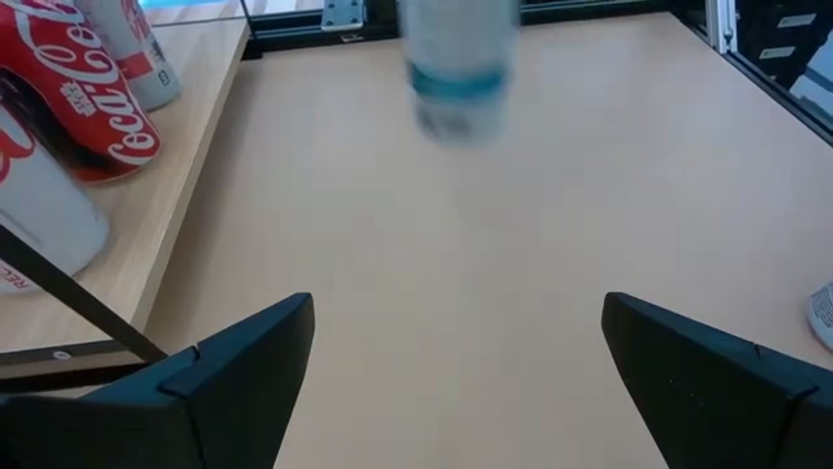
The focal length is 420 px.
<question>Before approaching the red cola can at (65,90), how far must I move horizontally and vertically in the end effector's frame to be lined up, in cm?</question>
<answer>To center the red cola can at (65,90) on the tool axis, the gripper moves 21.4 centimetres to the left and 5.4 centimetres up.</answer>
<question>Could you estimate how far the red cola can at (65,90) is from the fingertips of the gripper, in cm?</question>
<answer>Looks like 27.0 centimetres.</answer>
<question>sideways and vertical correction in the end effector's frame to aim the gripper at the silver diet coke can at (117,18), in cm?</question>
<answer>Shift 23.1 centimetres to the left and 10.2 centimetres up.</answer>
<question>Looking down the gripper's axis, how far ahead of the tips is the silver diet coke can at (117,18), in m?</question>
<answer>0.241 metres forward.</answer>
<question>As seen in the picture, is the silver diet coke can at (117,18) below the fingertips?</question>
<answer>No.</answer>
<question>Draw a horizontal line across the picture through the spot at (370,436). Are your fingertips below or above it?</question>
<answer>The fingertips appear above the spot at (370,436) in the picture.</answer>
